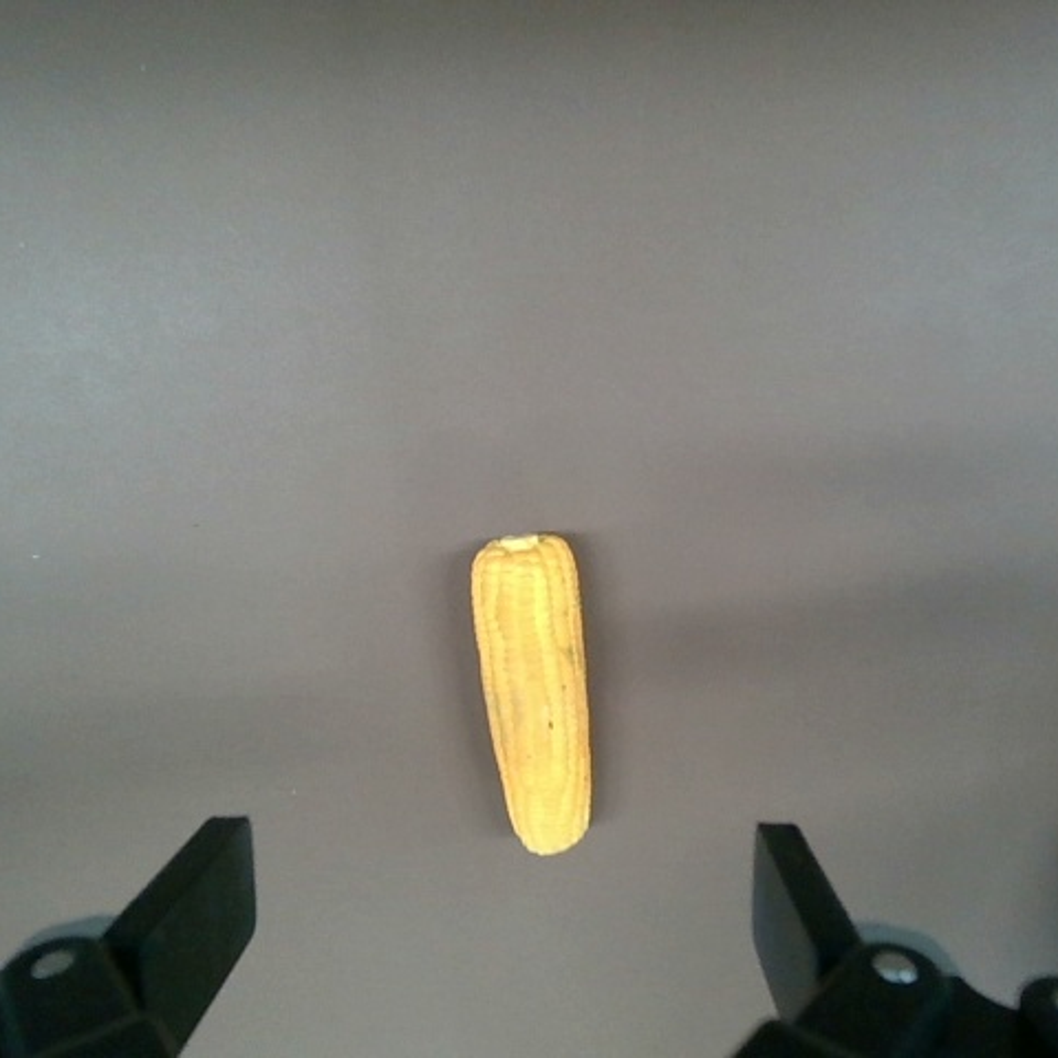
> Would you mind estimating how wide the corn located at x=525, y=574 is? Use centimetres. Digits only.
4.7
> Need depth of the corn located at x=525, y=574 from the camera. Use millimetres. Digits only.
378
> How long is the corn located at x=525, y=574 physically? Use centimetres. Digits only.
15.6
